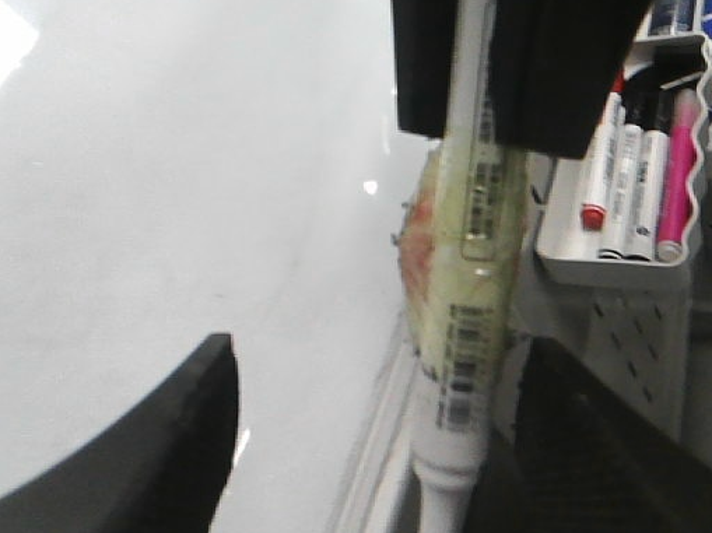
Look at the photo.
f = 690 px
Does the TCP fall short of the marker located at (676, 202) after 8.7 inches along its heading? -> Yes
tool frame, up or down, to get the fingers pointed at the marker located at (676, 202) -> Down
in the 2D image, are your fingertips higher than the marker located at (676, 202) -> No
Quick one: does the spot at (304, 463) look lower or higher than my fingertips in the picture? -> Lower
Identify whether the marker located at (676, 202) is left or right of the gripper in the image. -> Right
